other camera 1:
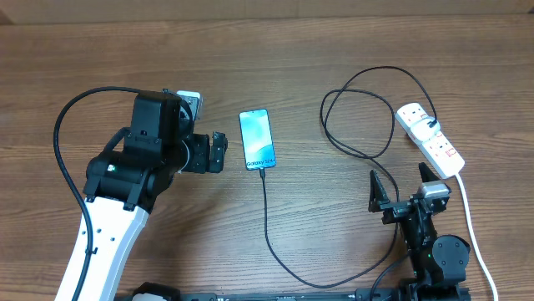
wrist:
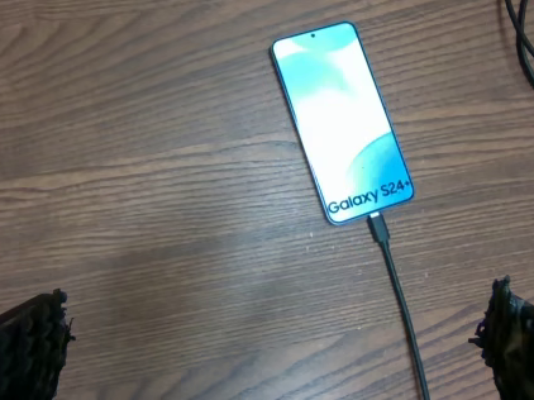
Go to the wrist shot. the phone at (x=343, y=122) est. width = 7.4 cm.
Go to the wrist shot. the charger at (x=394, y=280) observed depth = 32.2 cm.
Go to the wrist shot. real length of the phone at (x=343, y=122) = 15.5 cm.
